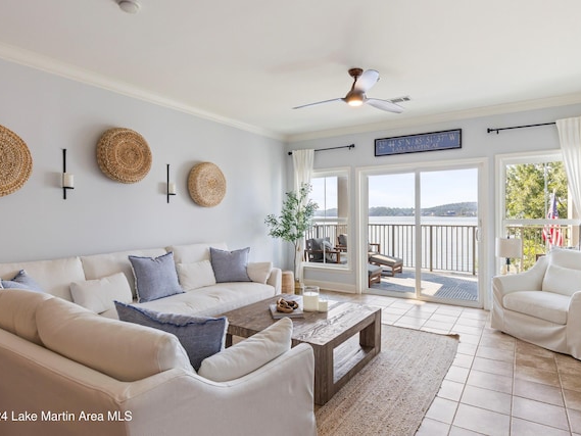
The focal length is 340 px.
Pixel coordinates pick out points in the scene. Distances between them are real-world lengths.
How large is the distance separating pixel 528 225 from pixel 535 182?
21.2 inches

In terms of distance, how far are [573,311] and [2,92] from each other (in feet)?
16.8

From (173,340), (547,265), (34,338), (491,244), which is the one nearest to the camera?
(173,340)

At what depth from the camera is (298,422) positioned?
157 cm

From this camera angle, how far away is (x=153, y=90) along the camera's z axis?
3841 millimetres

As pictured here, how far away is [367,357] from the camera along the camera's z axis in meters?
2.84

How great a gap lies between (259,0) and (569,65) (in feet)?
9.57

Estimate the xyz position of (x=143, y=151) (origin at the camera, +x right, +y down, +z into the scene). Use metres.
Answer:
(-1.61, -0.73, 3.80)

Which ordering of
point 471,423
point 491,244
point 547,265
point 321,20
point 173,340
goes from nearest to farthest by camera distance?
point 173,340, point 471,423, point 321,20, point 547,265, point 491,244

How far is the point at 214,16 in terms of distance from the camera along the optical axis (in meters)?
2.41

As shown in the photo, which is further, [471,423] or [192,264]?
[192,264]

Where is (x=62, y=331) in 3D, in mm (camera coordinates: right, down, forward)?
(-841, 419, 1289)

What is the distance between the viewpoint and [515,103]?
417cm

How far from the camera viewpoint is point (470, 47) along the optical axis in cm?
281

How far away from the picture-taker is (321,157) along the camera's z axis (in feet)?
18.8

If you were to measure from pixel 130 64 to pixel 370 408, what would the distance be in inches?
135

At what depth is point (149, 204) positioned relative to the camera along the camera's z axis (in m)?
3.98

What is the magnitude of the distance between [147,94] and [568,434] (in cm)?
455

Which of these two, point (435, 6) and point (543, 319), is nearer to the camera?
point (435, 6)

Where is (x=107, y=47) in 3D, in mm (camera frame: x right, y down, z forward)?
(-1498, -1399, 2854)

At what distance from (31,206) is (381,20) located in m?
3.22

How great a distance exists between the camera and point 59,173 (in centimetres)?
321

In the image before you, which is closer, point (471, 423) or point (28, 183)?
point (471, 423)
